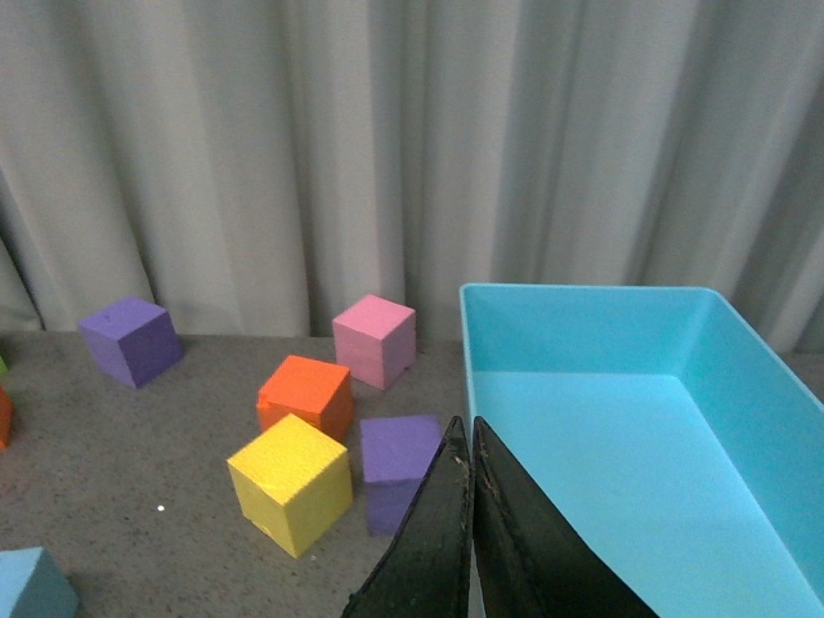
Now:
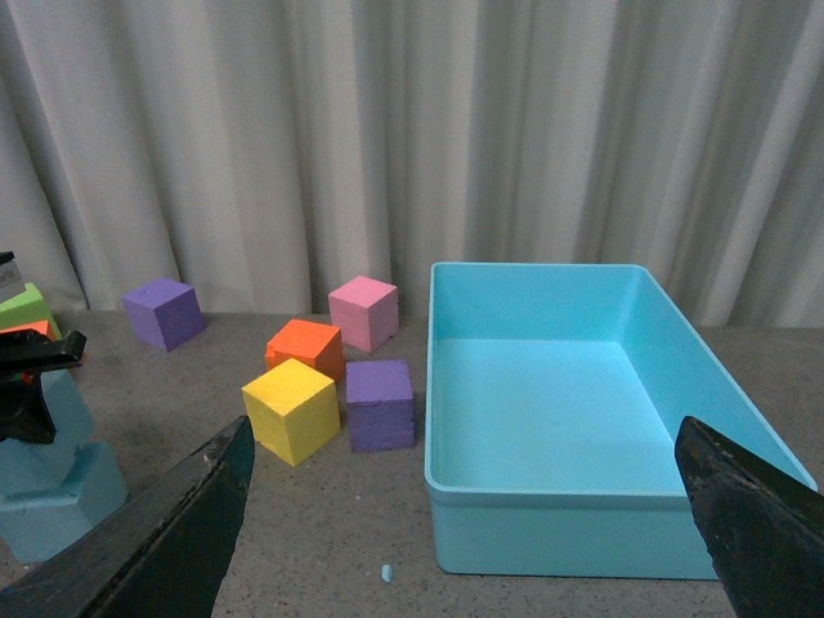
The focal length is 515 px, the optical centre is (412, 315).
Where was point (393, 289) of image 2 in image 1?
[410, 313]
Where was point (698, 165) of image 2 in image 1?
[782, 165]
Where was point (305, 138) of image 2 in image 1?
[303, 128]
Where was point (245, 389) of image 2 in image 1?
[232, 462]
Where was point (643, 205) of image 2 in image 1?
[705, 211]
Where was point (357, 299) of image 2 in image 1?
[368, 328]
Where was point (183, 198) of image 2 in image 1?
[154, 201]
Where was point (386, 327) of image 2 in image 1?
[402, 358]
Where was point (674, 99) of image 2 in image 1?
[757, 84]
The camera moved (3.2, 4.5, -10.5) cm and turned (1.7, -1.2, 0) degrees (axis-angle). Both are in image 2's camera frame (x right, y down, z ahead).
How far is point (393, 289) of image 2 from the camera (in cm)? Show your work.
Match in image 1: (410, 313)
Lens distortion: small
With the camera's turn undone = (410, 313) rotated by (-1.7, 1.2, 0) degrees = (421, 328)
Disparity in y = 328 − 289 = 39 px
Pixels from centre = 328 − 315 = 13 px
Depth = (focal length × move down − pixels from centre × move ahead) / disparity = (515 × 4.5 − 13 × (-10.5)) / 39 = (2317.5 − (-136.5)) / 39 = 2454 / 39 = 62.9 cm
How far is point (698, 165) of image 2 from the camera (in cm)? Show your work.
Match in image 1: (782, 165)
Lens distortion: small
With the camera's turn undone = (782, 165) rotated by (-1.7, 1.2, 0) degrees = (795, 179)
Disparity in x = 795 − 698 = 97 px
Pixels from centre = 795 − 412 = 383 px
Depth = (focal length × move right − pixels from centre × move ahead) / disparity = (515 × 3.2 − 383 × (-10.5)) / 97 = (1648 − (-4021.5)) / 97 = 5669.5 / 97 = 58.4 cm
